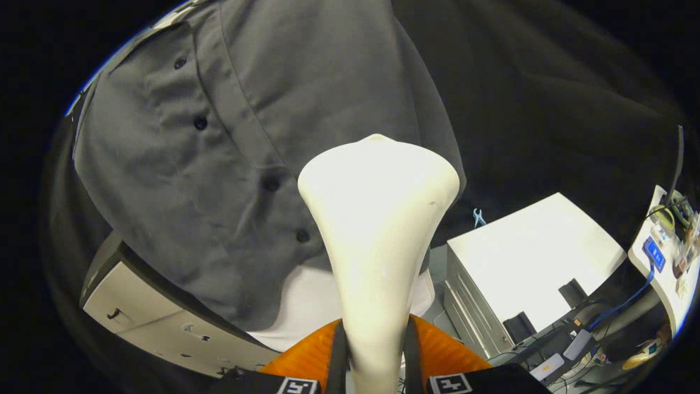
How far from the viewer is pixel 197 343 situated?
0.343 metres

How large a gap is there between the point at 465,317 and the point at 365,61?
2.675 ft

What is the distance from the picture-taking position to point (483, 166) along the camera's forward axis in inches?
39.31

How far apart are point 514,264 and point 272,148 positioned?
0.639 metres

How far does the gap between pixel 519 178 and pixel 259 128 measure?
1281 mm

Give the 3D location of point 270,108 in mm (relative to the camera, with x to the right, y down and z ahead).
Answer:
(-77, -99, 198)

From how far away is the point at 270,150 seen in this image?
0.214 m

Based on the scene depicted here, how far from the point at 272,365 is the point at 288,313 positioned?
0.840 feet

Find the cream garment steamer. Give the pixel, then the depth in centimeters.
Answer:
[376,246], 12.1 centimeters

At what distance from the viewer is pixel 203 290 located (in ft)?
0.804

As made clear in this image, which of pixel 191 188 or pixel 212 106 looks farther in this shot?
pixel 191 188

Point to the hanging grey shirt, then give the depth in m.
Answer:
(256, 126), 0.202 m

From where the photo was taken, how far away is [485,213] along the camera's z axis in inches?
47.15

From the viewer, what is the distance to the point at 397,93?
20.4cm

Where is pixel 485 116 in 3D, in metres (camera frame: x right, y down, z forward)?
(0.579, -0.434, 0.842)

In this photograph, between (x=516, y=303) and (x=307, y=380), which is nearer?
(x=307, y=380)

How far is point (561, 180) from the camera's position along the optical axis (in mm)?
995

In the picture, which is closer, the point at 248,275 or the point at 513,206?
the point at 248,275

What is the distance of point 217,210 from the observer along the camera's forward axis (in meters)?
0.222
